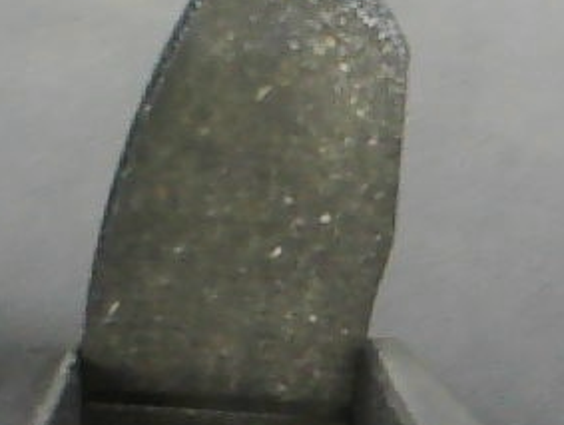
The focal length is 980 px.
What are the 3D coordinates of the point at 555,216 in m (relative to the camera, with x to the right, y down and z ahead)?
(0.135, 0.002, 0.503)

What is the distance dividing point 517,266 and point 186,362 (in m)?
0.377

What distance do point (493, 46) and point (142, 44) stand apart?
22.2cm

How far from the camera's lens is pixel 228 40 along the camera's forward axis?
0.115 m

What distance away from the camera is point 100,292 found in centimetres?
11.8

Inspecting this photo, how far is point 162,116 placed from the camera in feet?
0.380

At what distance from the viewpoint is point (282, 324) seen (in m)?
0.119

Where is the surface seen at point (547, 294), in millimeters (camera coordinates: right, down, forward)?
(120, 37, 462)

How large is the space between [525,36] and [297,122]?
1.808ft

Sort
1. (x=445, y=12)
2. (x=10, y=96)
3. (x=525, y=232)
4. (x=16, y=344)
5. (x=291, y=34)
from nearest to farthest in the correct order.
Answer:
(x=291, y=34), (x=16, y=344), (x=525, y=232), (x=10, y=96), (x=445, y=12)

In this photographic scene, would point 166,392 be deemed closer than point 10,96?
Yes

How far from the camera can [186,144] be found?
0.116 metres

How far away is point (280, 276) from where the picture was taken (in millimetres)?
118

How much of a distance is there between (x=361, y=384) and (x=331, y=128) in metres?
0.030

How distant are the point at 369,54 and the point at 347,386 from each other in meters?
0.040

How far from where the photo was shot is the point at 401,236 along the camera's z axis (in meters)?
0.490

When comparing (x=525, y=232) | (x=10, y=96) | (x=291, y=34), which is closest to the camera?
(x=291, y=34)

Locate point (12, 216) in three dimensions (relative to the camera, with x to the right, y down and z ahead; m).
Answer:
(-0.138, 0.002, 0.497)

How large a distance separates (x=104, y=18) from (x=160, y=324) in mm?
562

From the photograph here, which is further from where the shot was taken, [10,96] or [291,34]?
[10,96]

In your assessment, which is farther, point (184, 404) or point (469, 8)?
point (469, 8)

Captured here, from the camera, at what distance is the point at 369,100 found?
11.7 cm

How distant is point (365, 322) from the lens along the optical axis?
0.121 meters
